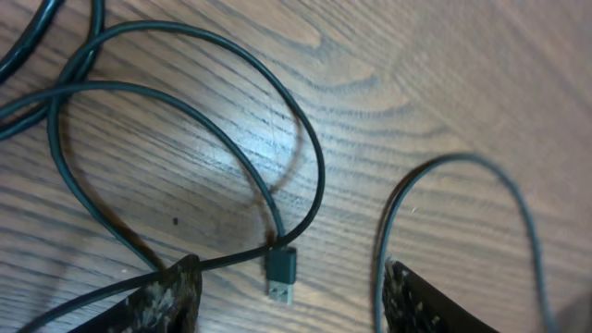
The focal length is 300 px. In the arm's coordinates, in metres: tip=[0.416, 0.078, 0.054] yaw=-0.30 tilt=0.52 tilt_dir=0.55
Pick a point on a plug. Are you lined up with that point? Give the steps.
Plug: pixel (280, 259)
Going straight down, the gripper lands at: (252, 224)
Offset right in the image ≈ 0.012 m
Offset up in the image ≈ -0.016 m
Image right, in the arm's axes = (cos(yaw), sin(yaw)) = (cos(-0.30), sin(-0.30)) = (0.955, -0.296)
Image up, in the arm's axes = (-sin(yaw), cos(yaw)) = (0.296, 0.955)
Move = offset right × image right + offset up × image up = 0.012 × (0.955, -0.296) + (-0.016) × (0.296, 0.955) = (0.007, -0.019) m
Target = tip + move = (0.416, 0.078) + (0.007, -0.019) = (0.423, 0.059) m
Distance to move = √(0.007² + (-0.019)²) = 0.02025 m
Lined up (within 0.02 m)? 0.02025 ≥ 0.02, so no
